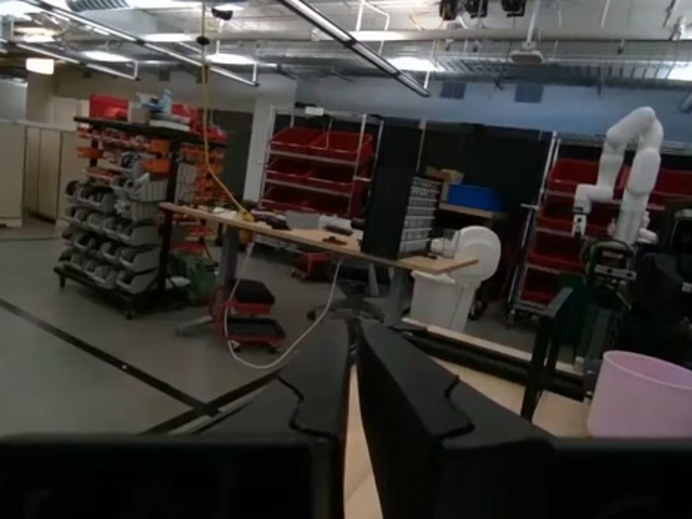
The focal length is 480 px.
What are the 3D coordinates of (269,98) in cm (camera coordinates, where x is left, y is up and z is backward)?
(83.1, 173.9, -513.1)

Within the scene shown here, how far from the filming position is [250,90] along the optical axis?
5.105 meters

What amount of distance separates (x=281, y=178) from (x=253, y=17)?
1614mm

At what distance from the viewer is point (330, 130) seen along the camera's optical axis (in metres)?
5.002

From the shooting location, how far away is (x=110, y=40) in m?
4.830

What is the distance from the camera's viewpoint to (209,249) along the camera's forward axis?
12.538 ft

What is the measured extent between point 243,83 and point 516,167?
9.666 ft

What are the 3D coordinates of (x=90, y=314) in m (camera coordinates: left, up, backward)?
(1.618, -0.347, -2.920)

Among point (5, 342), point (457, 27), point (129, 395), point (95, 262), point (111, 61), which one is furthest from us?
point (111, 61)

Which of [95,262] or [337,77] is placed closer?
[95,262]

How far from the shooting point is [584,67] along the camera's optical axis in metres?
4.359

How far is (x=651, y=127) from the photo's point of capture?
2150mm

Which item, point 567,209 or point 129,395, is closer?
point 129,395

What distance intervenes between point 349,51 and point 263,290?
2918mm

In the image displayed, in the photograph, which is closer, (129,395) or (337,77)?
(129,395)

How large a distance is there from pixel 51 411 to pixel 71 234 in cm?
189.2

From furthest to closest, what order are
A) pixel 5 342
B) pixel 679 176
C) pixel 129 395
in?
pixel 679 176
pixel 5 342
pixel 129 395

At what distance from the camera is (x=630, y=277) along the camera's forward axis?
57.7 centimetres

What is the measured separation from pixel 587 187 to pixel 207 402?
205.2 centimetres

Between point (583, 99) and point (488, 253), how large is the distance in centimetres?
254.1

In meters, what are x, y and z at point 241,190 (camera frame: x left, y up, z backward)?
(1.146, 0.756, -5.168)

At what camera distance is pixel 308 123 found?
5.092 m

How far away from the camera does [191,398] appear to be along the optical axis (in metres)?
2.153
